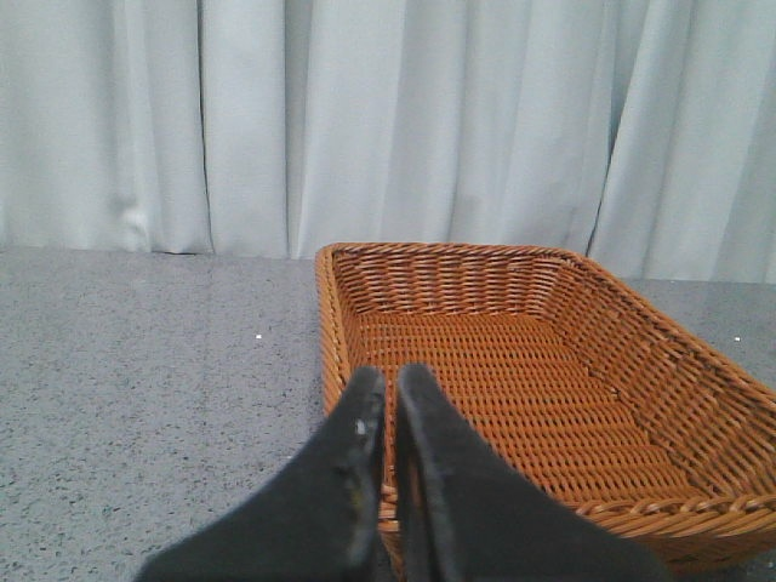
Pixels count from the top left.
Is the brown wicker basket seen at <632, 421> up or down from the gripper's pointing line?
down
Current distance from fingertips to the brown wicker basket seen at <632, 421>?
32.0 centimeters
